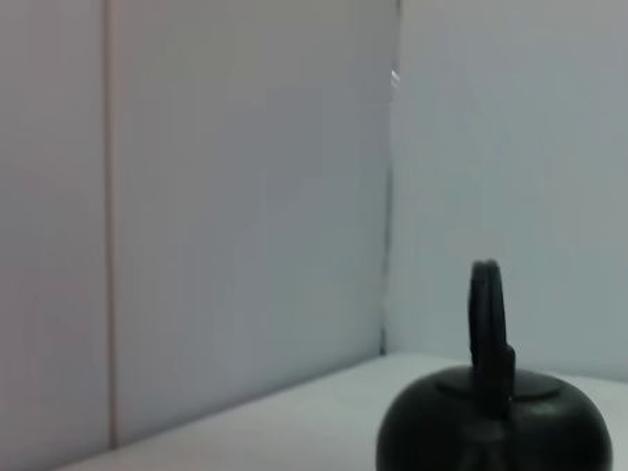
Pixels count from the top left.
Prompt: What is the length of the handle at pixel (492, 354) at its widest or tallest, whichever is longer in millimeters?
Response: That's around 82 mm.

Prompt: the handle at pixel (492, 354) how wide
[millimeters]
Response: It's about 20 mm across.

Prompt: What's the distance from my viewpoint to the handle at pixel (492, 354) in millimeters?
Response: Depth: 431 mm.

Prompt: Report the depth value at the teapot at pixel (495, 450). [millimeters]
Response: About 423 mm from the camera.

